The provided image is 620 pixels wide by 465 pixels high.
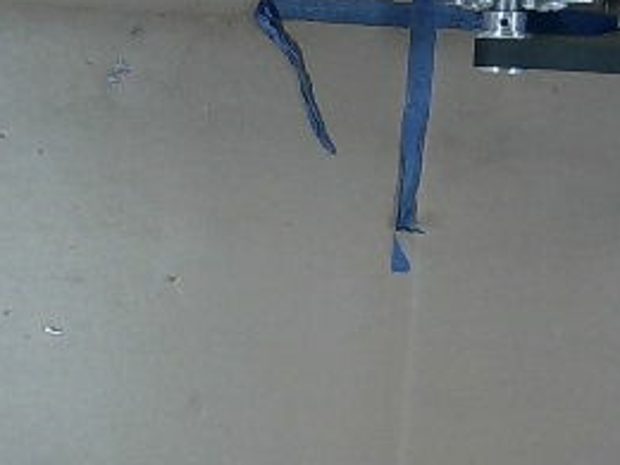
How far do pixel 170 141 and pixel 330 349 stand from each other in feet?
0.347

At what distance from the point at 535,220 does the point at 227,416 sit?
15.0 centimetres

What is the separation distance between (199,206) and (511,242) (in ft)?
0.416

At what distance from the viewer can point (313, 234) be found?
447 mm

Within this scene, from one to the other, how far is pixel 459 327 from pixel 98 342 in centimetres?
14.7

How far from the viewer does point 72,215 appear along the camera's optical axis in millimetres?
447

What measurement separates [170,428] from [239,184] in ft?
0.347

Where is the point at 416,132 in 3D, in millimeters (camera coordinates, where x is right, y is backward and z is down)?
(42, -441, -40)

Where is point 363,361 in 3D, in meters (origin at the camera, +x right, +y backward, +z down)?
(0.022, -0.455, 0.053)

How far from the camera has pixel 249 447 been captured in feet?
1.511

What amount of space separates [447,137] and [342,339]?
9.3 centimetres

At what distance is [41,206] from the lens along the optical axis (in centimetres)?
44.7

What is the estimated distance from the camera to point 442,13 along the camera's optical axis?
0.433 meters

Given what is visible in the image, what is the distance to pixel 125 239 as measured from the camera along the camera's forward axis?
17.65 inches

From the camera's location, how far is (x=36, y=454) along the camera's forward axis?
462 mm

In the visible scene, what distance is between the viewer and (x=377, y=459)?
0.461 metres

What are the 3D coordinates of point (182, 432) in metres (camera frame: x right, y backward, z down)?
(-0.053, -0.460, 0.083)

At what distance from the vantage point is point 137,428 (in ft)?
1.508
